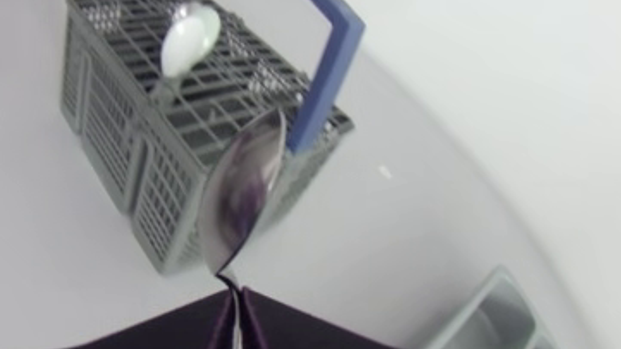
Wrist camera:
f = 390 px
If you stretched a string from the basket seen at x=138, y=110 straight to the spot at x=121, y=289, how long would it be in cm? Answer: It's about 12.8 centimeters.
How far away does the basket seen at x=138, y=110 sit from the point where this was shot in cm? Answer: 22.3 centimeters or so.
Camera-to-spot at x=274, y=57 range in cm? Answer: I'd say 31.5 centimeters.
